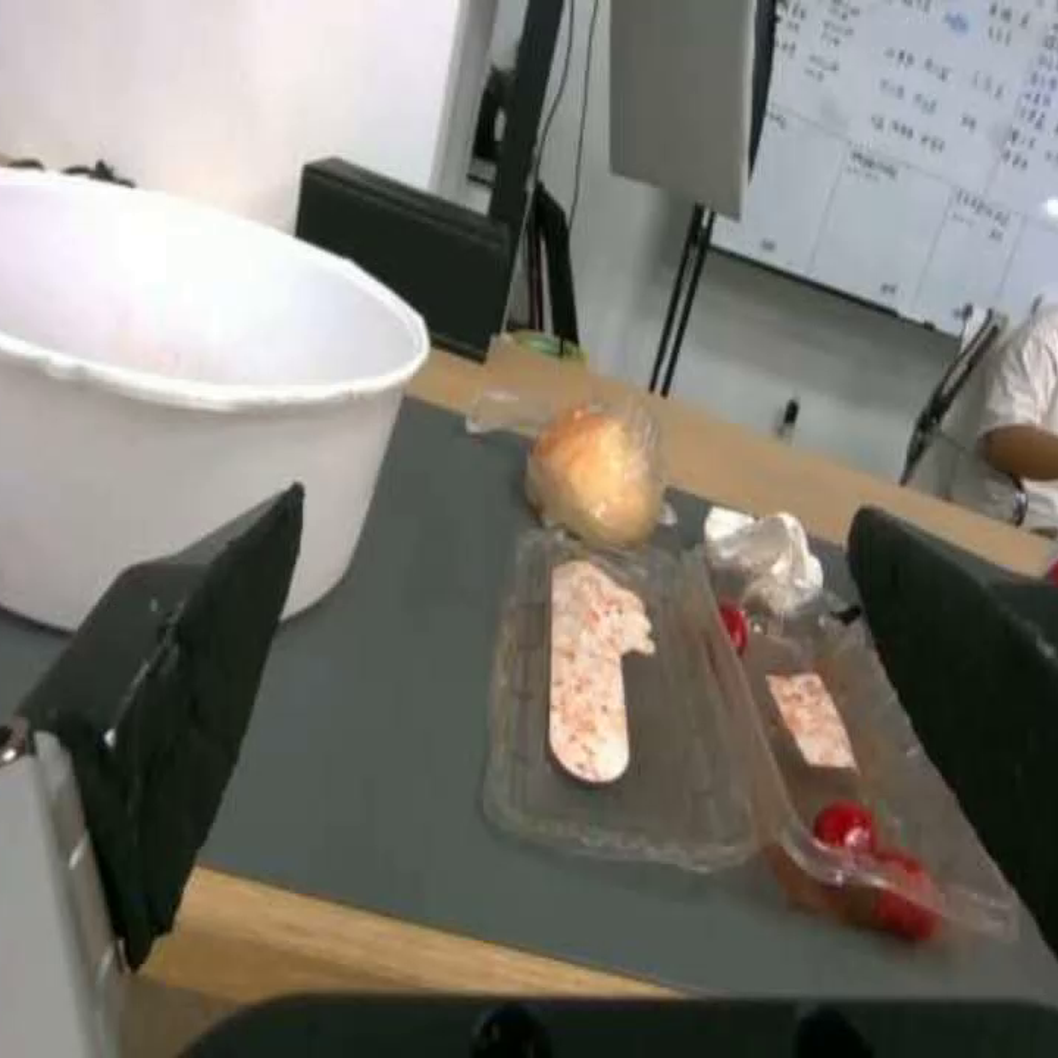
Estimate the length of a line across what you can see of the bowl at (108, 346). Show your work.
Actual span ≈ 20.8 cm
Edge pixels: (25, 617), (155, 193)
Apparent span = sqrt((155 - 25)^2 + (617 - 193)^2) = 443 px
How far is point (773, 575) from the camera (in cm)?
46.1
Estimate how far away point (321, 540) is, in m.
0.302
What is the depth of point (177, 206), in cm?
39.9
